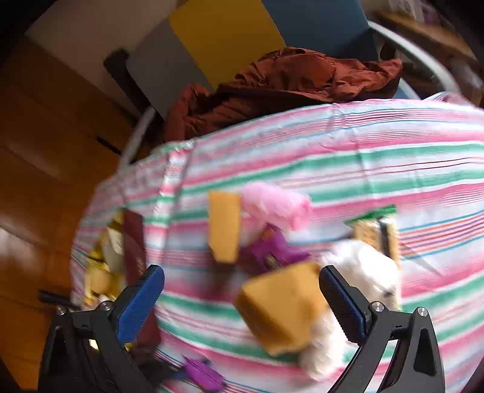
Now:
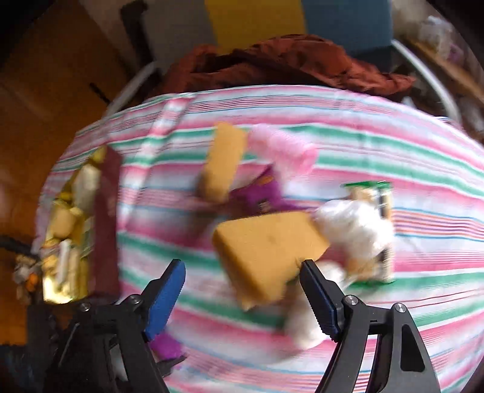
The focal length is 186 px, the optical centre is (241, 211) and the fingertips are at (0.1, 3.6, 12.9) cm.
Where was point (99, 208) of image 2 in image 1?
[129, 267]
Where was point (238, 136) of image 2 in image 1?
[232, 202]
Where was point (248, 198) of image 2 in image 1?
[255, 256]
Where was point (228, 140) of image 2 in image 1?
[224, 209]
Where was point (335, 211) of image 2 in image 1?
[339, 257]
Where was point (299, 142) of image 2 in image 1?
[289, 199]
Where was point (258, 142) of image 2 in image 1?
[252, 206]
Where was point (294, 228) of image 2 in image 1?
[305, 278]
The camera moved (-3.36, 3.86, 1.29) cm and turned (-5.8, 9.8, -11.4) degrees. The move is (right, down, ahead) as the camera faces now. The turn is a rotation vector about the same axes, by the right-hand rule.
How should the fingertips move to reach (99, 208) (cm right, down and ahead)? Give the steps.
Same point in image 1: (129, 267)
Lens distortion: too large to triangulate
Estimated depth ≈ 21.5 cm
Right of the camera ≈ -20.8 cm
Down from the camera ≈ -0.5 cm
From the fingertips = (right, down, depth) - fingertips = (-20.8, -0.5, 21.5) - (0.1, 3.6, 12.9) = (-20.9, -4.1, 8.6) cm
Between the fingers? no
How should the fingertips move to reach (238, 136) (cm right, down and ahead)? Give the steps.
Same point in image 1: (232, 202)
Lens distortion: too large to triangulate
Estimated depth ≈ 17.0 cm
Right of the camera ≈ -0.3 cm
Down from the camera ≈ -7.3 cm
From the fingertips = (right, down, depth) - fingertips = (-0.3, -7.3, 17.0) - (0.1, 3.6, 12.9) = (-0.4, -10.9, 4.1) cm
Between the fingers? no
